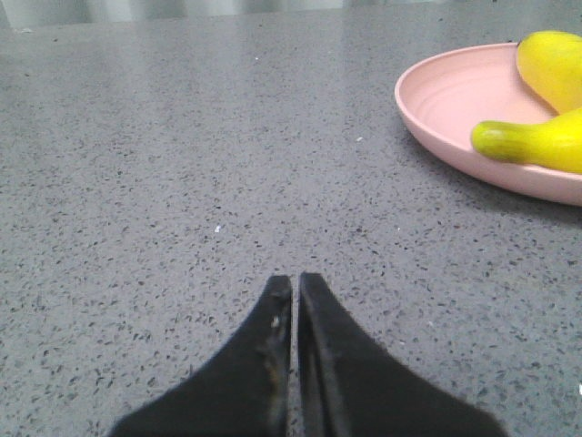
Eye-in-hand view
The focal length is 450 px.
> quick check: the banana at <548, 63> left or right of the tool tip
Right
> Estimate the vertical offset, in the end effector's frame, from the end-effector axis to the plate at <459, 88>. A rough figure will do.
Up: 3 centimeters
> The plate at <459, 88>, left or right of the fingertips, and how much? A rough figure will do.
Right: 13 centimeters
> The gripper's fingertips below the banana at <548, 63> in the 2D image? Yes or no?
Yes
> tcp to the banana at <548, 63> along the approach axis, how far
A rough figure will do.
20 centimeters
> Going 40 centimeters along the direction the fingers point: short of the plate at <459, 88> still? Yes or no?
No
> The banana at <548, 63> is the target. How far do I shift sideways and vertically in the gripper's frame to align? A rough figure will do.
Right: 16 centimeters, up: 5 centimeters
